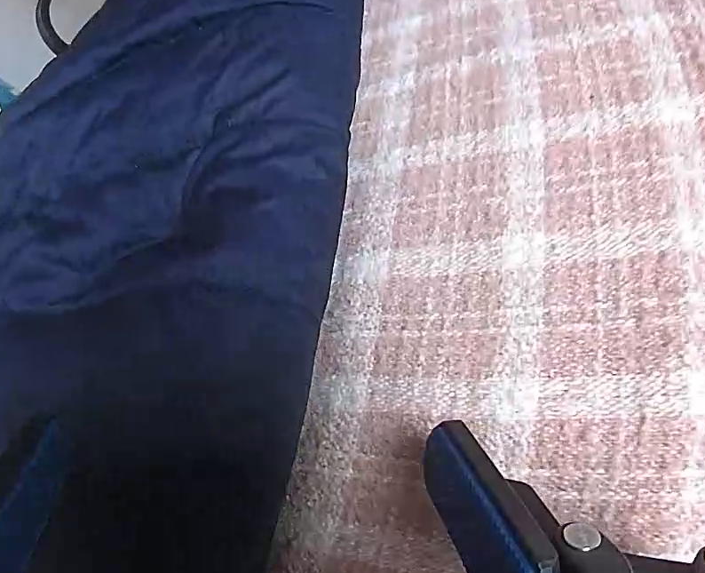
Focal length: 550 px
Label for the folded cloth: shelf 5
Q: depth check: point x=593, y=59 vs the pink-and-white checked blanket @ x=679, y=188, which is farther
A: Point x=593, y=59.
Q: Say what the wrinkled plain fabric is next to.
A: It is next to a checked fabric.
Q: Depth estimate for the pink plaid blanket @ x=635, y=188, please. Round it.
A: 14 centimeters.
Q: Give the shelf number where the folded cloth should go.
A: The folded cloth should go on shelf 5.
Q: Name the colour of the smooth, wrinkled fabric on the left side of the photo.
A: Dark blue
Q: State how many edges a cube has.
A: 12 edges
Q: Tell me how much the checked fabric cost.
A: I can't tell its price from a photo.
Q: What is the distance between the camera and point x=691, y=111? Round it.
A: 13 centimeters.
